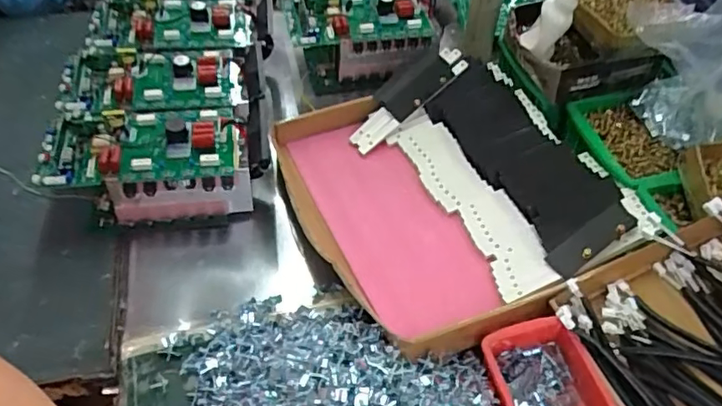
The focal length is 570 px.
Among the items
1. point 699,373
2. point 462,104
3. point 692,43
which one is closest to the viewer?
point 699,373

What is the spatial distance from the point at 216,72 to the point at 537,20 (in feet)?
1.685

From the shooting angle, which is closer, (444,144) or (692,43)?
(692,43)

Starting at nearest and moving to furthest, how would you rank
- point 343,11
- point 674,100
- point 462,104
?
point 674,100
point 462,104
point 343,11

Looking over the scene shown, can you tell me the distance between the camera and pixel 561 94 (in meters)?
0.869

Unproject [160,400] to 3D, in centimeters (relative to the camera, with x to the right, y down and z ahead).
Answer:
(-21.8, 21.4, 62.0)

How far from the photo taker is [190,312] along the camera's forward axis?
711 mm

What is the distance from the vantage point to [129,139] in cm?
79.5

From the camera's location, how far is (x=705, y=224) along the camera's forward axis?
2.134 ft

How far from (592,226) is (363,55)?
0.530 metres

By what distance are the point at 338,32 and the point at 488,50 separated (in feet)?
0.937

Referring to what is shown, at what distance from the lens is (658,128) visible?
0.832 m

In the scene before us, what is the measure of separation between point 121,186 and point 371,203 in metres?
0.343

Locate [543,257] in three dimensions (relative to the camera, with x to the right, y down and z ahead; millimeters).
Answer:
(225, 67, 704)

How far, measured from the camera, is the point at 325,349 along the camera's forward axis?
606mm

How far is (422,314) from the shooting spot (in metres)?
0.712

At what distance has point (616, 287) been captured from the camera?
66.3 centimetres

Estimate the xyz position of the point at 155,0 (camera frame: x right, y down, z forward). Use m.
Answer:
(-0.363, -0.358, 1.011)

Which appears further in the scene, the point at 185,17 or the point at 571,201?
the point at 185,17

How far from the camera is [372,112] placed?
0.948 m

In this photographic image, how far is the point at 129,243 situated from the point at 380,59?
1.758 ft

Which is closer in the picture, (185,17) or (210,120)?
(210,120)

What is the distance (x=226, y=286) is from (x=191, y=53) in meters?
0.404
